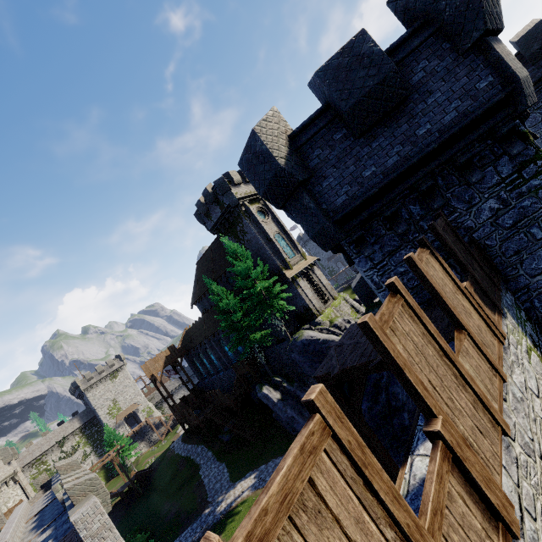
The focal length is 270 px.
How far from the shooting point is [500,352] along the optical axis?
4.27 m

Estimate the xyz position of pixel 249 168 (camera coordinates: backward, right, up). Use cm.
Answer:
(-759, -60, 288)

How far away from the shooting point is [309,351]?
26.6 metres

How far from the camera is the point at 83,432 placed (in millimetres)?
61531

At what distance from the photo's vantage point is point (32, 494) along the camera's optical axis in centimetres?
3616

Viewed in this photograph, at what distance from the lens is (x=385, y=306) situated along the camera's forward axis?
2.98 m

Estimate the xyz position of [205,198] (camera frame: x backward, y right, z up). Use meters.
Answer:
(-33.47, -8.11, 8.94)

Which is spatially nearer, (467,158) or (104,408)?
(467,158)

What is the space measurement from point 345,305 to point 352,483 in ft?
111

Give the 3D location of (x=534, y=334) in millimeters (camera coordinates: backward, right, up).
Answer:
(-6121, 5959, -1425)

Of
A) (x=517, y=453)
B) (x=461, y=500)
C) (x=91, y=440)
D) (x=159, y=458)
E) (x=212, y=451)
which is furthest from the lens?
(x=91, y=440)

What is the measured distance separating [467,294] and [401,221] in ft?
9.71

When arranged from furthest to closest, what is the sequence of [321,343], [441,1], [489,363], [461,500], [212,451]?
[212,451]
[321,343]
[441,1]
[489,363]
[461,500]

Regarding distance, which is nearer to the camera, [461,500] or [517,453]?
[461,500]

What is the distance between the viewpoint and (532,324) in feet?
21.0

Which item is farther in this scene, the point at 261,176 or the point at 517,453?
the point at 261,176

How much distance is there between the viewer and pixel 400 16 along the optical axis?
6.54m

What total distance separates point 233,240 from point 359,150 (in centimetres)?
2904

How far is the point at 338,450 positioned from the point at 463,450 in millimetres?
1514

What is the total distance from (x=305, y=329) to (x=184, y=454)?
27289mm

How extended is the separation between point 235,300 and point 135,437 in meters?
57.8

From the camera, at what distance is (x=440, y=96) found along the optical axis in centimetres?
629

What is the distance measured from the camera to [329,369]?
24.7 ft
